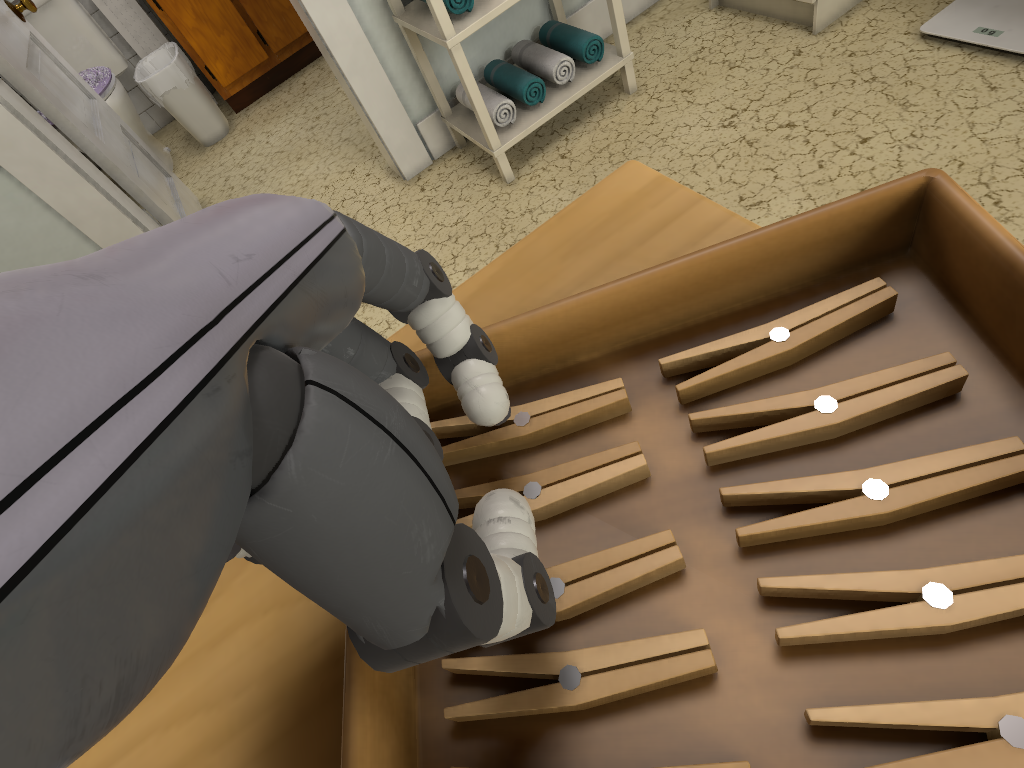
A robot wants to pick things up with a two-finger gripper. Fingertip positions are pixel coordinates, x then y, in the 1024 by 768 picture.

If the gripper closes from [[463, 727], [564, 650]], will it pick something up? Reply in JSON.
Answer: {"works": false, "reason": "finger_hits_object"}

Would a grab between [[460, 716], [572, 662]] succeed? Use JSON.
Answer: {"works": false, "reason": "finger_hits_object"}

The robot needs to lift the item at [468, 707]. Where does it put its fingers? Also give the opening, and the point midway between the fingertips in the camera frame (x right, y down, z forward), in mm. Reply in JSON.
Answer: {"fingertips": [[510, 765], [520, 622]], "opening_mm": 35, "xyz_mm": [1, 84, 159]}

